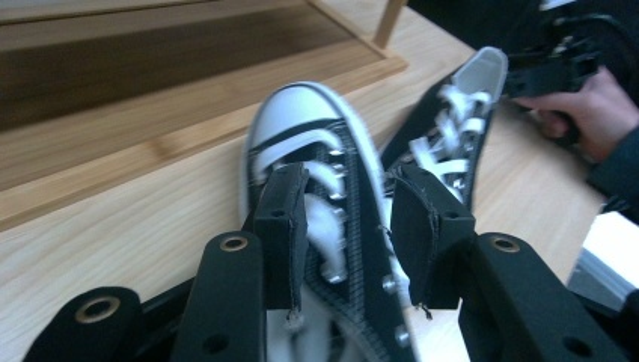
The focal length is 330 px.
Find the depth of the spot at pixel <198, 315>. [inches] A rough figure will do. Somewhere near 2in.
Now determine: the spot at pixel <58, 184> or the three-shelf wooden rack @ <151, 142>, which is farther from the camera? That's the three-shelf wooden rack @ <151, 142>.
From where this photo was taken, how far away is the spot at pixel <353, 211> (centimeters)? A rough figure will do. That's 16cm.
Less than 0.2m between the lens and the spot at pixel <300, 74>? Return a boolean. False
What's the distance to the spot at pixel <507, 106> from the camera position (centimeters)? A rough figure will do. Around 42cm.
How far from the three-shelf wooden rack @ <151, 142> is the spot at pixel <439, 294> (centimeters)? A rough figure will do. That's roughly 23cm.
